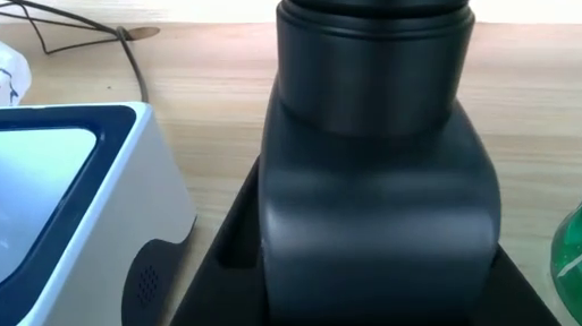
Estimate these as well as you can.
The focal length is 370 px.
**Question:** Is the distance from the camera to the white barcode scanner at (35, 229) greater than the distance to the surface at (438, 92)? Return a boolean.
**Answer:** true

